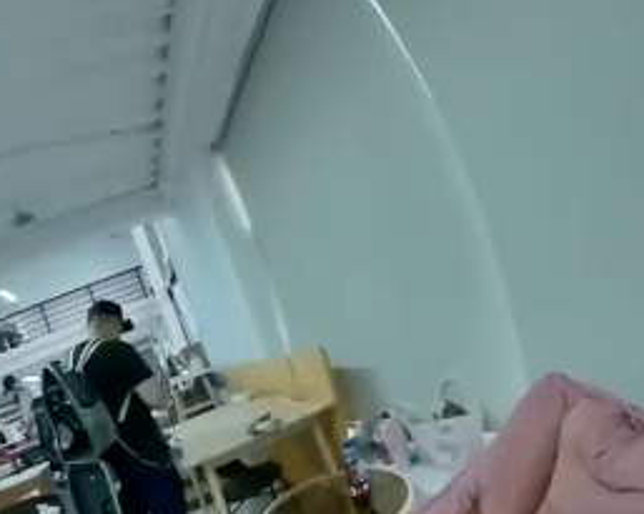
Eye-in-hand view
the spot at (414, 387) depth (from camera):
63.4 in
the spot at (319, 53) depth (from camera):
65.1 in
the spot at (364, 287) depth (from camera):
69.5 in
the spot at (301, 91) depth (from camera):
72.3 in
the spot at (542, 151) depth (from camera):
38.9 in
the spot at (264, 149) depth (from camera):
89.1 in
